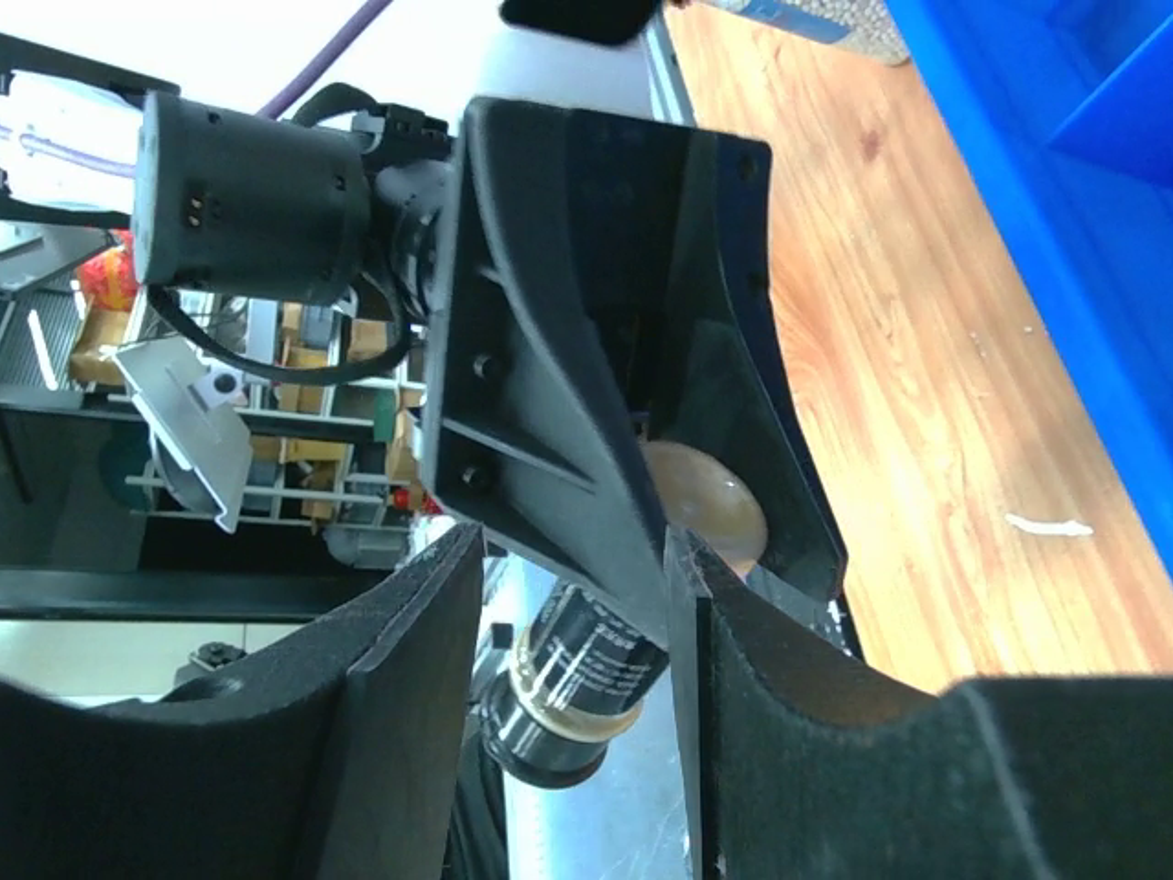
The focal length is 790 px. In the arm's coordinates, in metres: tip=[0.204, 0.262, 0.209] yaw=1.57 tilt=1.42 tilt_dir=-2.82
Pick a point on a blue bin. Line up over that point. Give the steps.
Blue bin: pixel (1170, 127)
Spot straight below the gripper: (845, 566)
Offset right in the picture ≈ 0.046 m
Offset up in the picture ≈ 0.119 m
Picture right, in the arm's axes = (cos(yaw), sin(yaw)) = (cos(1.57), sin(1.57)) = (0.001, 1.000)
Picture up, in the arm's axes = (-sin(yaw), cos(yaw)) = (-1.000, 0.001)
Move = offset right · picture right + offset up · picture up = 0.046 · (0.001, 1.000) + 0.119 · (-1.000, 0.001) = (-0.119, 0.046) m
Goal = tip + move = (0.204, 0.262) + (-0.119, 0.046) = (0.085, 0.308) m
Distance to move = √((-0.119)² + 0.046²) = 0.128 m
Lined up before moving (within 0.02 m)? 0.128 ≥ 0.02, so no
